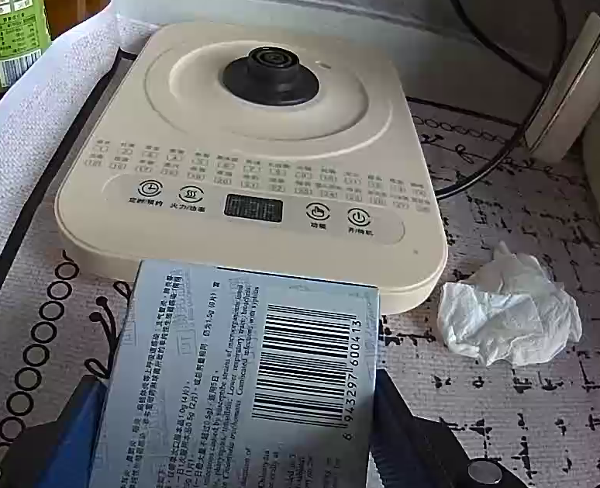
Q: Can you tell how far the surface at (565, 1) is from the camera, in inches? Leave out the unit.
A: 11.9
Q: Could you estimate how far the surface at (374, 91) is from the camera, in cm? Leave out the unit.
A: 28.3
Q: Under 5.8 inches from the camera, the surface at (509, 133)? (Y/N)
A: N.
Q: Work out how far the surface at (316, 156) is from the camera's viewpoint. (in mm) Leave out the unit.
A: 228
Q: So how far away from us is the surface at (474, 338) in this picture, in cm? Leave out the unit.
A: 19.5
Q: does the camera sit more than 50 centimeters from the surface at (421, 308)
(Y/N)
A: N.
